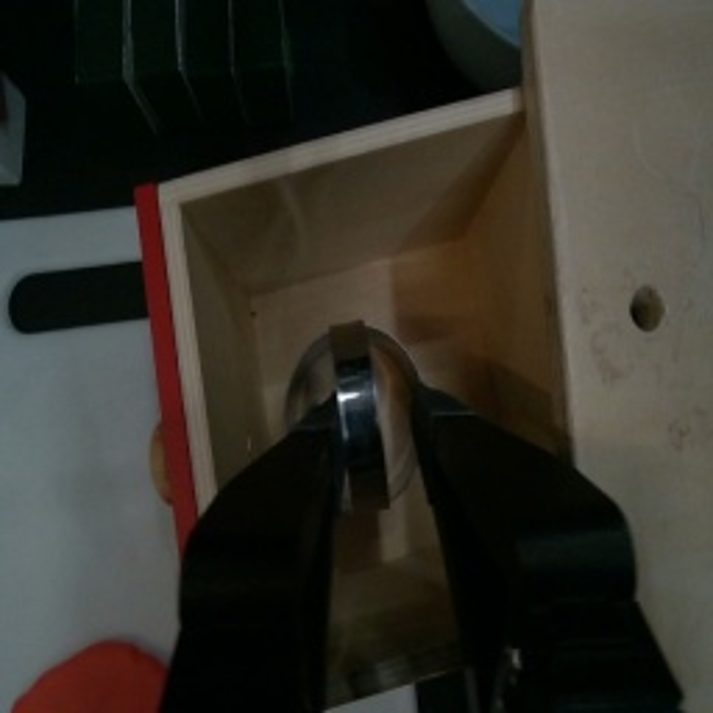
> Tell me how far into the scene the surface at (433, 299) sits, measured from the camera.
215 millimeters
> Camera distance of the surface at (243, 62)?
193 millimeters
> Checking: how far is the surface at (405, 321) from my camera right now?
214 millimeters
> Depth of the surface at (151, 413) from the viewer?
216 millimeters
